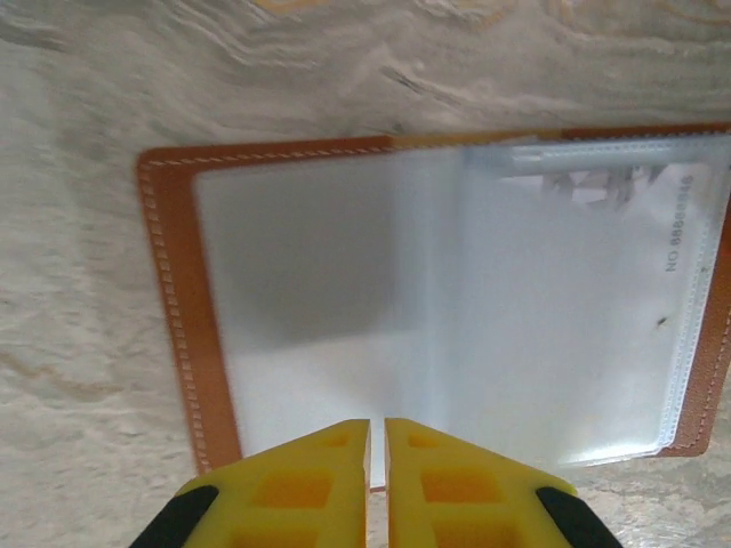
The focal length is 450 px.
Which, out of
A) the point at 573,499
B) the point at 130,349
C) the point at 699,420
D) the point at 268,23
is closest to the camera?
the point at 573,499

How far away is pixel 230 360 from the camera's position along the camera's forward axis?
0.413 ft

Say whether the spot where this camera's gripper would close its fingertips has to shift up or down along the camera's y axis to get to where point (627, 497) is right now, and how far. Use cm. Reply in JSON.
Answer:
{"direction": "down", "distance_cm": 4.4}

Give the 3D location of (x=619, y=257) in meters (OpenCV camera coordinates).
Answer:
(0.064, -0.004, 0.114)

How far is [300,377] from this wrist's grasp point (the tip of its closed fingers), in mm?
42

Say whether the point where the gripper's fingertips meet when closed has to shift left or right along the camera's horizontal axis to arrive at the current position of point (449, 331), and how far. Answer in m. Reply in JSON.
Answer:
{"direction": "right", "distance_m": 0.020}

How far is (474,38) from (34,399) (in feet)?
0.50

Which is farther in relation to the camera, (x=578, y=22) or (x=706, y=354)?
(x=706, y=354)

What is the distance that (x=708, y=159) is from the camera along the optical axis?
0.11m

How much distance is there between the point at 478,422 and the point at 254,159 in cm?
9.2

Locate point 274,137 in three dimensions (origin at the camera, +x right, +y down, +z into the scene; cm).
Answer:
(-2.3, -3.3, 10.9)

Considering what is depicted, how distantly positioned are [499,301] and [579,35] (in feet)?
0.22

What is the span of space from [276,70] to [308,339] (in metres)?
0.07

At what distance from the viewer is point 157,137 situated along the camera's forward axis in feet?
0.35

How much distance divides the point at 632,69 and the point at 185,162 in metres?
0.11

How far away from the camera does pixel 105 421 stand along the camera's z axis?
5.18 inches

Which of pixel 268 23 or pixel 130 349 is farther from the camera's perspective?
pixel 130 349

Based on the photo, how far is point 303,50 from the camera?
4.05 inches

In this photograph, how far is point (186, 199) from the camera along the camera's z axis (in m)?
0.11

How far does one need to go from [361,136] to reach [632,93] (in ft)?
0.23

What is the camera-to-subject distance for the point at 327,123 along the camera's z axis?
0.356 ft

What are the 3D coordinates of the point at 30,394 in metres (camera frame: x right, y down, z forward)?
(-0.097, 0.034, 0.127)

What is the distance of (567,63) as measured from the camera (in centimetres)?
10.8

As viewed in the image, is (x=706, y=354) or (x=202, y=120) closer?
(x=202, y=120)

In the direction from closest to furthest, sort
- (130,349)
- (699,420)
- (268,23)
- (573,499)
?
(573,499) → (268,23) → (130,349) → (699,420)

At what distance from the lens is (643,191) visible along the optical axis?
4.26 inches

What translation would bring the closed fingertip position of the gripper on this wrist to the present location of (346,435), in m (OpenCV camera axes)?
(-0.006, -0.006, -0.012)
